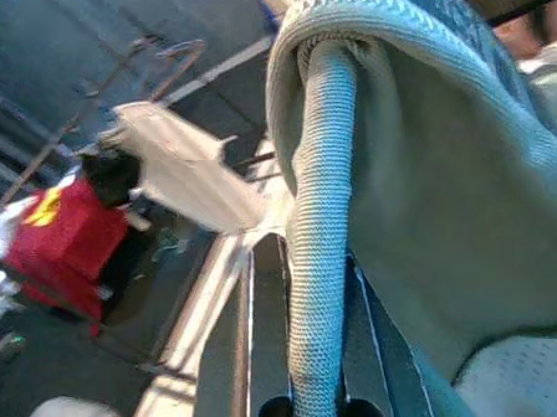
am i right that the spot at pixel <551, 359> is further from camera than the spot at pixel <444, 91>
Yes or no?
Yes
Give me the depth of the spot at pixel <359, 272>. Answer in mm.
The depth is 81 mm.
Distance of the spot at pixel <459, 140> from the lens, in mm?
105 mm or so.
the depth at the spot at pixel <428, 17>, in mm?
About 85 mm.
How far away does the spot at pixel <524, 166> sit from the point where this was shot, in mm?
About 109 mm.
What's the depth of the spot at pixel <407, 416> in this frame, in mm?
66 mm or so.
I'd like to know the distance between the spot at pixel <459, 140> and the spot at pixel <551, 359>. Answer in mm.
Somewhere around 74 mm.
